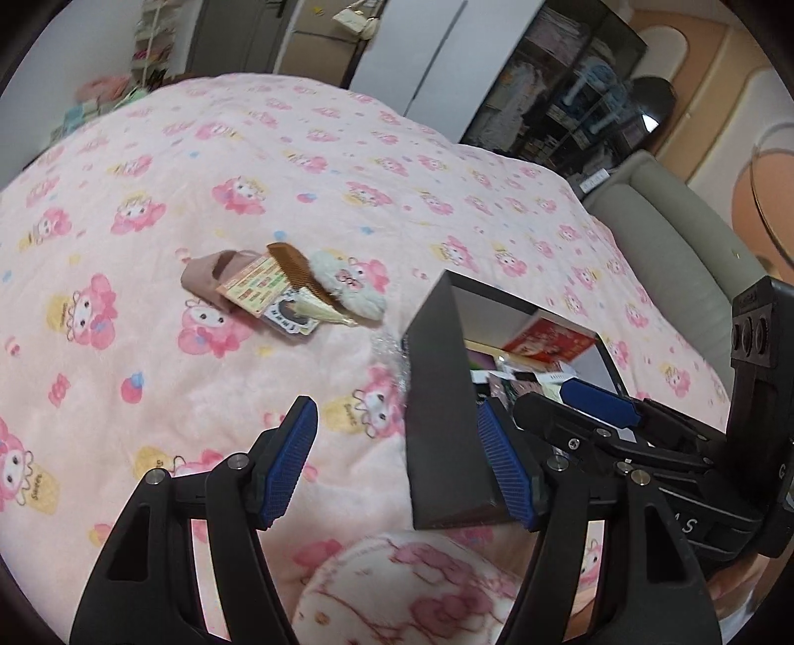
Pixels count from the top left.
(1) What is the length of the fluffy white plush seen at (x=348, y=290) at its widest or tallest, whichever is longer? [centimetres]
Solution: Looks like 11.3 centimetres.
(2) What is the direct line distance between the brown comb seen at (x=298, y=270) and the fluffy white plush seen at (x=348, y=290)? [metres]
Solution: About 0.075 metres, straight-line.
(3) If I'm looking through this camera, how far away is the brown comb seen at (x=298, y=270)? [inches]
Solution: 14.1 inches.
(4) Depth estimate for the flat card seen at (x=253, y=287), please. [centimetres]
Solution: Approximately 29.6 centimetres.
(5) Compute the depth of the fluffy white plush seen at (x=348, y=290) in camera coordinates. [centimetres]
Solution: Close to 33.8 centimetres.
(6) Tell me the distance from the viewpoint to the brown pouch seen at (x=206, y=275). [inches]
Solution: The brown pouch seen at (x=206, y=275) sits about 10.7 inches away.
